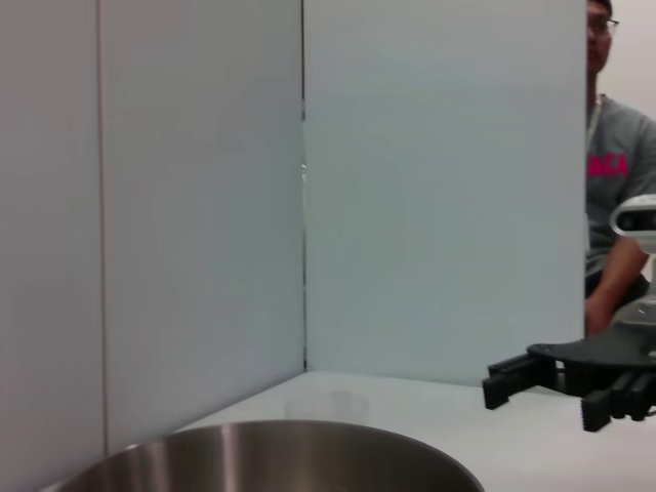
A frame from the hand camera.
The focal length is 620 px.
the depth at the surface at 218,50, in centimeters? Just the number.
77.2
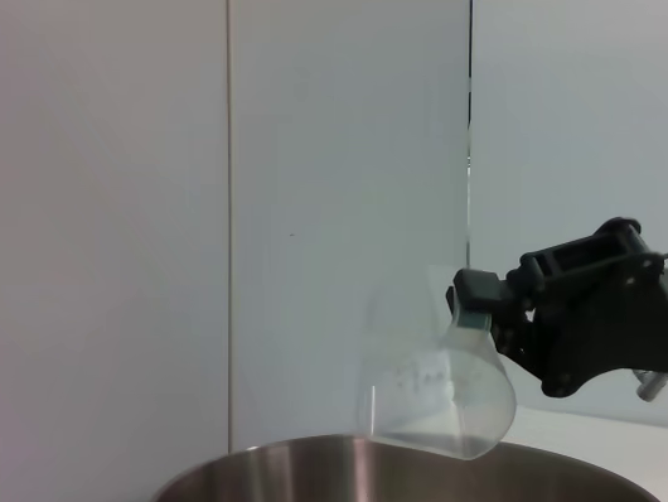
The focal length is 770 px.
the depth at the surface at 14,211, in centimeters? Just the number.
50.4
